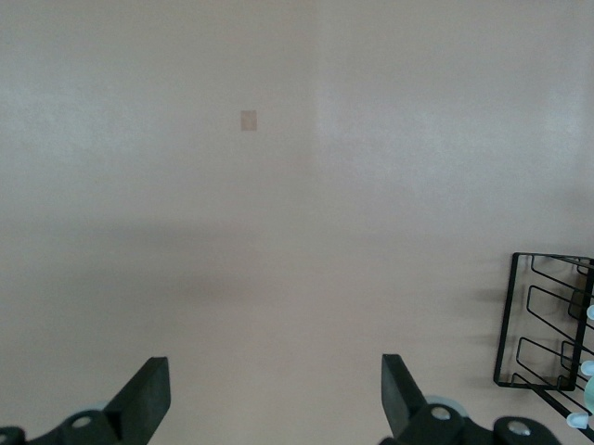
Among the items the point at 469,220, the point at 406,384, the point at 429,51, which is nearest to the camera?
the point at 406,384

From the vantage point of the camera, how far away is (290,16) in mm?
525

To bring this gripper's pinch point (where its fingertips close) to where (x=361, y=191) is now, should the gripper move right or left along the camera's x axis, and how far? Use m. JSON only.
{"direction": "right", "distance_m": 0.106}

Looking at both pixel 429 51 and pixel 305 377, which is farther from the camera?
pixel 305 377

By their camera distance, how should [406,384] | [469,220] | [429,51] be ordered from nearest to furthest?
[406,384] < [429,51] < [469,220]

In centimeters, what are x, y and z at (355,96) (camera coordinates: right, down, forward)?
(8.3, -19.6, 54.2)

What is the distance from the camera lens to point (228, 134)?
0.547 meters

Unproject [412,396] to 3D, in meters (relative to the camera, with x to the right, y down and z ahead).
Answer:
(0.036, 0.055, 0.115)

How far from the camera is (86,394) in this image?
598 mm

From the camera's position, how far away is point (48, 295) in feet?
1.888

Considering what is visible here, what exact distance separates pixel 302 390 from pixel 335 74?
0.511 m

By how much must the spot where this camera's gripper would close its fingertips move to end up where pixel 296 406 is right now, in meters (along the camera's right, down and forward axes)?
(0.005, 0.243, 0.442)

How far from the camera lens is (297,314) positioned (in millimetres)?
586

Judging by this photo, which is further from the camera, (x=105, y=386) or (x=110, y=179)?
(x=105, y=386)

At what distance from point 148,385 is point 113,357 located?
549mm

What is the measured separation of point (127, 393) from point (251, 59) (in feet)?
1.683

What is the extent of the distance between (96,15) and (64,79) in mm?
104

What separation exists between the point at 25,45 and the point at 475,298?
0.793 m

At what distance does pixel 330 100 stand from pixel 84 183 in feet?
1.310

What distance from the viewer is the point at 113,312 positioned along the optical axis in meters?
0.581

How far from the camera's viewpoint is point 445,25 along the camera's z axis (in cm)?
53.0

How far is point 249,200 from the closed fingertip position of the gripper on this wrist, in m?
0.415

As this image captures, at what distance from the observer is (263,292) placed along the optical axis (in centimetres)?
58.0

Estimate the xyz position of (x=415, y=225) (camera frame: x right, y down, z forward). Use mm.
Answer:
(183, -1, 569)

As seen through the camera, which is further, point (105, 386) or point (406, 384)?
point (105, 386)

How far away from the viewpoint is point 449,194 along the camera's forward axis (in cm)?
56.3

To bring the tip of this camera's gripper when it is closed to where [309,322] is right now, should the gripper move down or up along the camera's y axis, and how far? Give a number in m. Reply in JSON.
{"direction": "down", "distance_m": 0.094}
